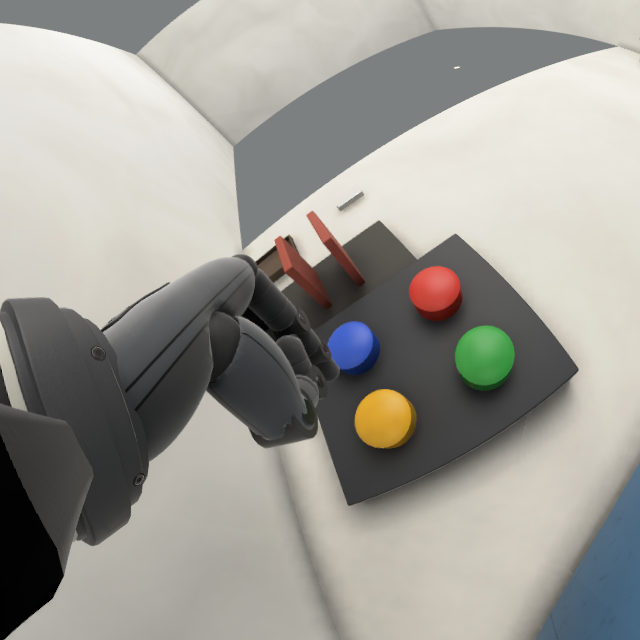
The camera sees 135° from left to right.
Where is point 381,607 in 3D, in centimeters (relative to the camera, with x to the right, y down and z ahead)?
(6.7, 31.2, 17.1)

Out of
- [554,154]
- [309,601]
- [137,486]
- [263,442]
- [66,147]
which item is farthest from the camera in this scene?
[554,154]

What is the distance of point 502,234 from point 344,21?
216.7cm

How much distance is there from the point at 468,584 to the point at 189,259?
58.7 centimetres

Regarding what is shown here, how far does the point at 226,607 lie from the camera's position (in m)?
0.127

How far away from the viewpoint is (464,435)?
20.5 cm

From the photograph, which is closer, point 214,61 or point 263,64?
point 214,61

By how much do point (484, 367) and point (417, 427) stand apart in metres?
0.085

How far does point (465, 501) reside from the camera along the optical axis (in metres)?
0.198

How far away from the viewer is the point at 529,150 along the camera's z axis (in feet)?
1.048

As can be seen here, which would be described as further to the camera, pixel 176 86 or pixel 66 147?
pixel 176 86

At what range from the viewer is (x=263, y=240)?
629 mm

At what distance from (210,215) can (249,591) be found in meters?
0.716

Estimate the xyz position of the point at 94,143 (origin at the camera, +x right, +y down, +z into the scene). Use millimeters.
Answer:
(-415, -325, 302)

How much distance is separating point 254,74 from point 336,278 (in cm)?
191.8

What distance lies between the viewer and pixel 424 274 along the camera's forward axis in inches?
10.79

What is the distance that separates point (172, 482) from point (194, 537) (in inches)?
2.11

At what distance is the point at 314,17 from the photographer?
1.040 meters

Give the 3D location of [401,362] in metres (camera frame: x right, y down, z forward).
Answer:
(0.085, 0.044, 0.274)

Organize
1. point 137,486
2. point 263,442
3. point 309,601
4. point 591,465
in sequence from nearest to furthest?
point 137,486 < point 263,442 < point 591,465 < point 309,601

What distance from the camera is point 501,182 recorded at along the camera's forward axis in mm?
331

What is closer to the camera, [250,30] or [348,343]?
[348,343]

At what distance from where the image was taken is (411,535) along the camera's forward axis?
0.207 metres
